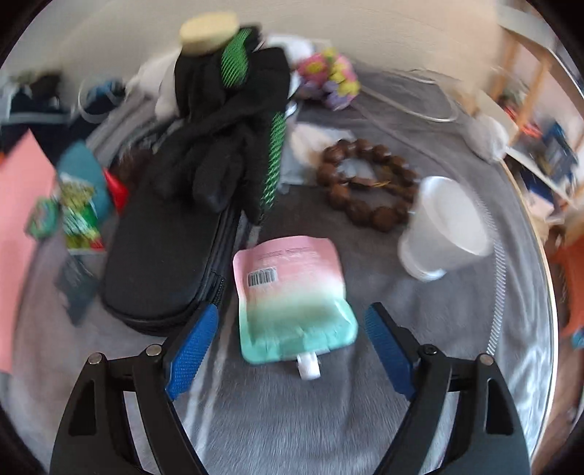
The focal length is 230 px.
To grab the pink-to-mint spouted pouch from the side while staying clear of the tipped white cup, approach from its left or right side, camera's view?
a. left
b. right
a
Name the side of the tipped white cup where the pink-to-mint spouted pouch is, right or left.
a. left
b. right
a
